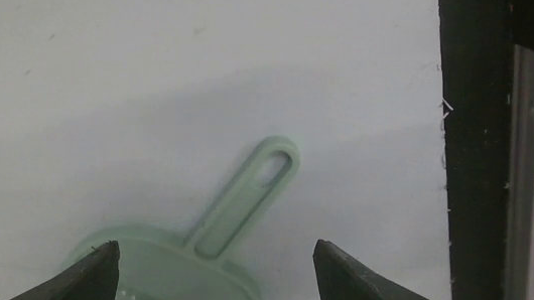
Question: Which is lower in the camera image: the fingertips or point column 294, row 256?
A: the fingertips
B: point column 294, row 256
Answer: B

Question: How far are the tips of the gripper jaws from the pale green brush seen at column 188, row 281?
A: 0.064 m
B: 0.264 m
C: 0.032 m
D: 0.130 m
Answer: D

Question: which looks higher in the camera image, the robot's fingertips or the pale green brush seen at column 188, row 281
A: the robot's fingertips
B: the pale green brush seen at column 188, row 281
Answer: A

